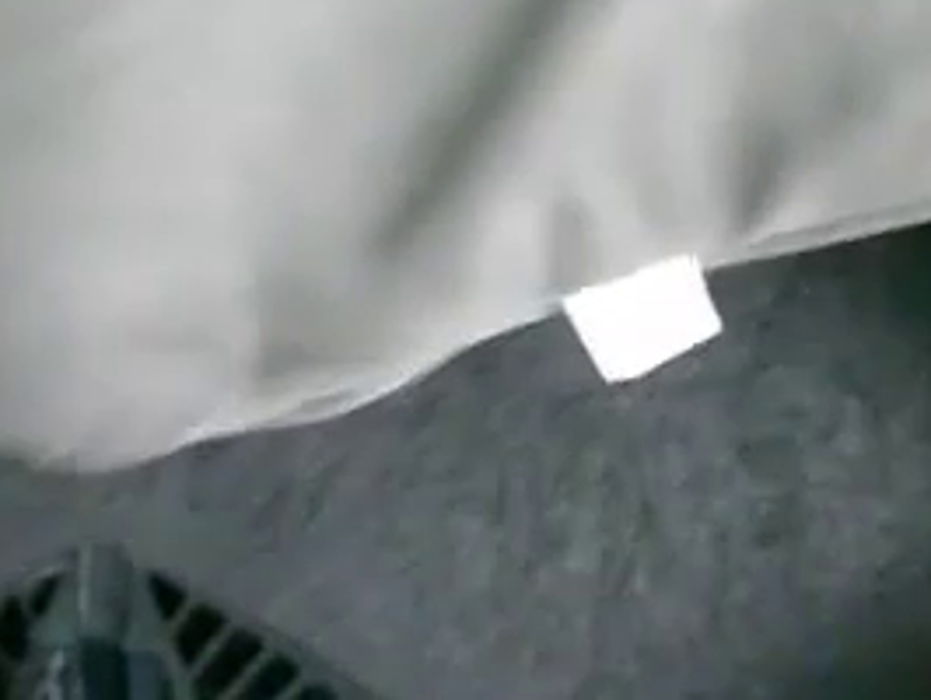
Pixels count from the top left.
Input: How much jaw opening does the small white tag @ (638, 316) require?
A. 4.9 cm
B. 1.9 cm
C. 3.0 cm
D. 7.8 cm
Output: B
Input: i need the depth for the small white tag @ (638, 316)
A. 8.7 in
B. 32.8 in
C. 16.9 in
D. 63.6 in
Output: A
